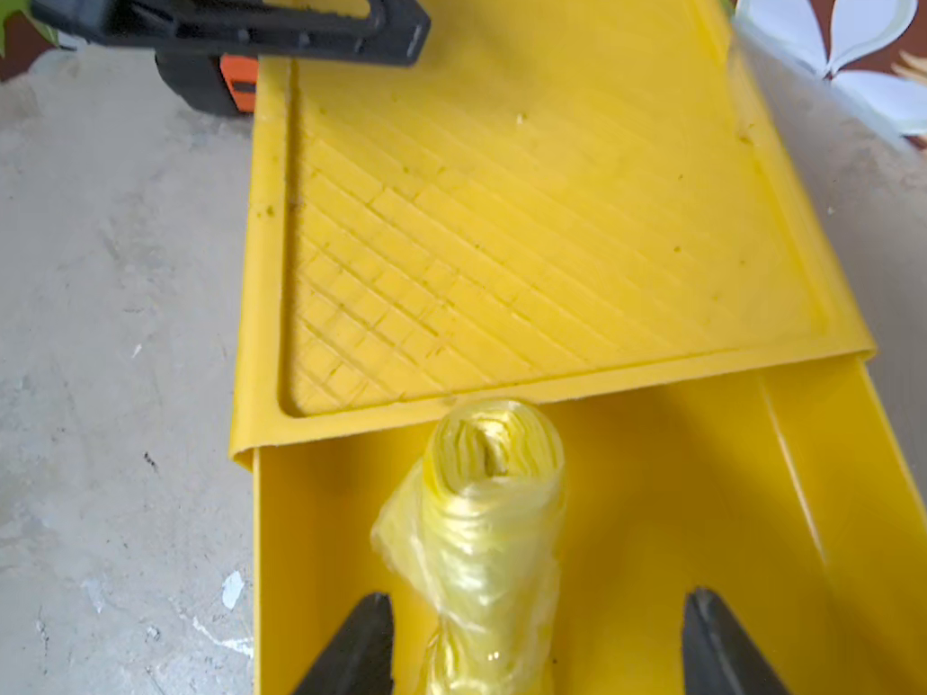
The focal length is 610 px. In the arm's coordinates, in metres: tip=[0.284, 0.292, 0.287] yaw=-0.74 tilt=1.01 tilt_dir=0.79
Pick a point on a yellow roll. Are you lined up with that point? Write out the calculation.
Yellow roll: at (468, 523)
Going straight down, the gripper lands at: (523, 642)
Error right in the image ≈ -0.013 m
Error up in the image ≈ 0.019 m
Image right, in the arm's axes = (cos(yaw), sin(yaw)) = (cos(-0.74), sin(-0.74)) = (0.738, -0.674)
Image up, in the arm's axes = (-sin(yaw), cos(yaw)) = (0.674, 0.738)
Move = error right × image right + error up × image up = -0.013 × (0.738, -0.674) + 0.019 × (0.674, 0.738) = (0.003, 0.023) m
Target = tip + move = (0.284, 0.292) + (0.003, 0.023) = (0.287, 0.315) m
Distance to move = √(0.003² + 0.023²) = 0.023 m
Lined up (within 0.02 m)? 0.023 ≥ 0.02, so no
